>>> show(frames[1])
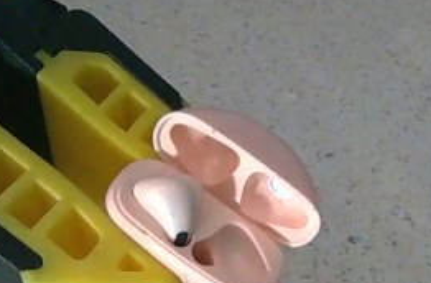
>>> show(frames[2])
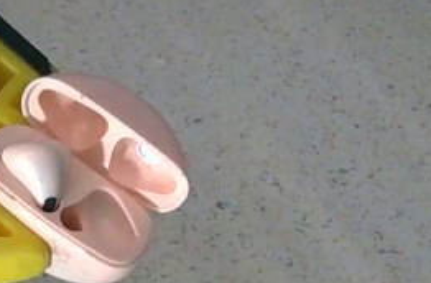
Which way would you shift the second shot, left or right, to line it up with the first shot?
right
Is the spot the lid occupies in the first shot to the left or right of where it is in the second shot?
right
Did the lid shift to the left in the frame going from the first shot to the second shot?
yes
